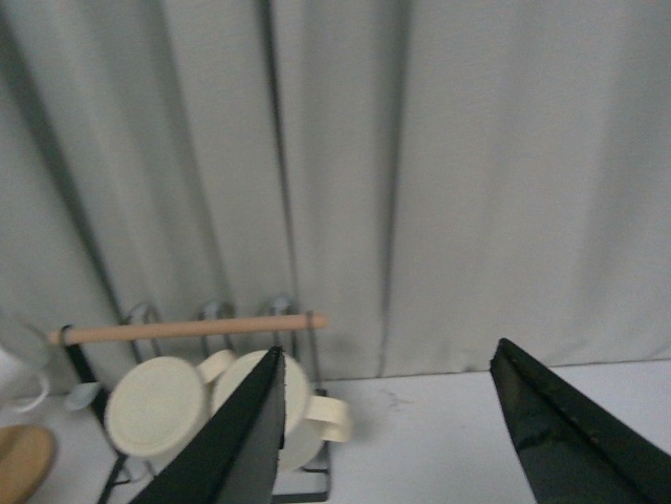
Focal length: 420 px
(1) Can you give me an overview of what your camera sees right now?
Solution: A pale surface stretches out in front of a long, light grey curtain. On the left is a dark rack with a wooden bar, holding cream-coloured mugs, with a round brown object near the left edge. My two dark gripper fingers reach in from the bottom of the view.
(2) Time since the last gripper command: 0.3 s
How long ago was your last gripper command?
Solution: 0.3 s ago.
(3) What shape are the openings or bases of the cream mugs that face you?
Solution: Round, like circles.
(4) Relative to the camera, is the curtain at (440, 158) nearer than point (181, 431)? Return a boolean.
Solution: false
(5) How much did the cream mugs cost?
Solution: I can't tell what the mugs cost from this photo.
